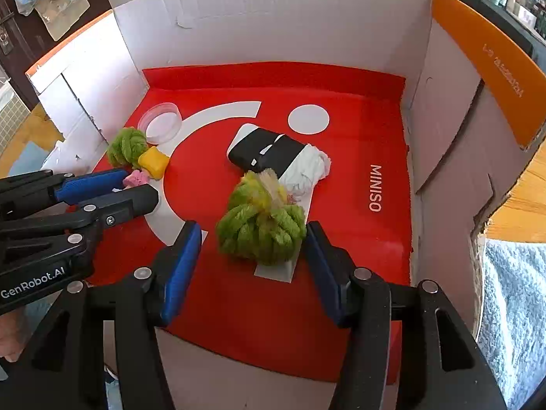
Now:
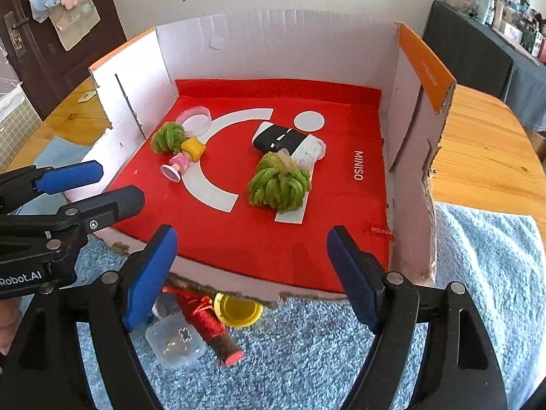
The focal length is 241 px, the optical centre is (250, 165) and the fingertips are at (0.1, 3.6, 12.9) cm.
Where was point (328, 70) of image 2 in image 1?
[334, 50]
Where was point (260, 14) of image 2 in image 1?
out of view
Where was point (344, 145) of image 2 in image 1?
[356, 155]
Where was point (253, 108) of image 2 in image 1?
[235, 101]
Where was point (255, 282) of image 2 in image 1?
[223, 363]
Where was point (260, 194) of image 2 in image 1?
[231, 246]
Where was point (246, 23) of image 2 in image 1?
out of view
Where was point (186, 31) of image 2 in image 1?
[148, 9]
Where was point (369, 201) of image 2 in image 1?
[388, 244]
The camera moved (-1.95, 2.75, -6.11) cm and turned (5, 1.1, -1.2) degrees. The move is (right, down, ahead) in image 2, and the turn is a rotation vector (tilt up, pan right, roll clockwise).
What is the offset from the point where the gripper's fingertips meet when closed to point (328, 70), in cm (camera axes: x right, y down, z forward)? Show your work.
Same point in image 1: (334, 50)
Lens distortion: too large to triangulate
Estimated depth ≈ 23.1 cm
Right of the camera ≈ 8.2 cm
Down from the camera ≈ -10.0 cm
From the fingertips = (right, down, depth) - fingertips = (8.2, -10.0, 23.1) - (0.1, 3.6, 12.9) = (8.1, -13.6, 10.2) cm
Between the fingers? no
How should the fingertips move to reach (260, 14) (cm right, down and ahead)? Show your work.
Same point in image 1: out of view, so can't triangulate
Estimated depth ≈ 21.2 cm
Right of the camera ≈ 1.0 cm
Down from the camera ≈ -15.5 cm
From the fingertips = (right, down, depth) - fingertips = (1.0, -15.5, 21.2) - (0.1, 3.6, 12.9) = (0.9, -19.1, 8.3) cm
Between the fingers? no
